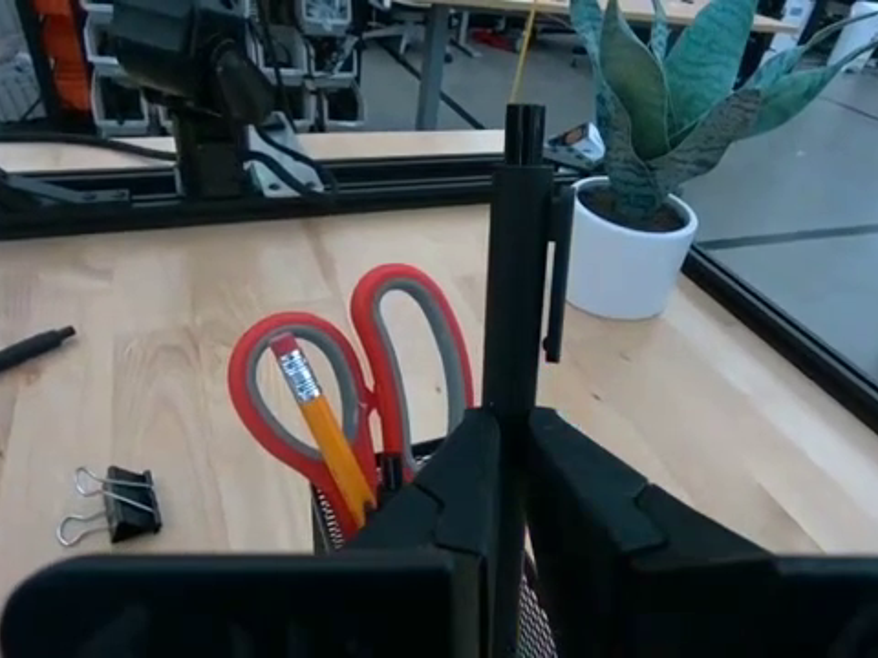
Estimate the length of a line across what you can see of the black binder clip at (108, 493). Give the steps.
Physical size ~ 2.8 cm
Edges: (108, 468), (108, 530)
Size in pixels = 530 - 468 = 62 px
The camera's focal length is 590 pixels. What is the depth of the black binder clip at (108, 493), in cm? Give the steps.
Distance = focal length * physical size / size in pixels = 590 * 2.8 / 62 = 26.6 cm
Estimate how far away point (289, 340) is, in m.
0.167
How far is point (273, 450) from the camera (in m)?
0.170
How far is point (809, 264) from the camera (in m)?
2.411
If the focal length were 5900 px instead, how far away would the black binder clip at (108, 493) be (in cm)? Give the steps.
Distance = focal length * physical size / size in pixels = 5900 * 2.8 / 62 = 266.5 cm
